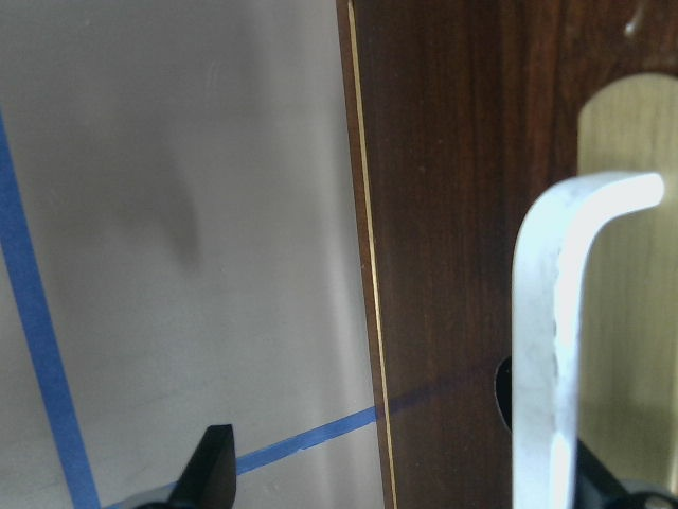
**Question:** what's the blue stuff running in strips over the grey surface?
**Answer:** blue tape

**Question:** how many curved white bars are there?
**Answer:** just one

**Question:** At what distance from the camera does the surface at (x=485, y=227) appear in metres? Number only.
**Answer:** 0.168

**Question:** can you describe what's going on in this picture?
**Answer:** a close-up view shows a dark brown wood-grain panel with a pale strip along its edge, next to a plain grey surface marked with blue lines. on the right, a curved white bar sits in front of a tan, round-ended piece. dark gripper parts poke in along the bottom.

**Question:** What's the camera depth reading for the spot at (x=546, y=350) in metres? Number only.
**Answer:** 0.111

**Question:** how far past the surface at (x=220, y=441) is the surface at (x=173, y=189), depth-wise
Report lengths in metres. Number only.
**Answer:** 0.079

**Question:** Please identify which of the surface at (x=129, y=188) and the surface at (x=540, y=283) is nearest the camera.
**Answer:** surface at (x=540, y=283)

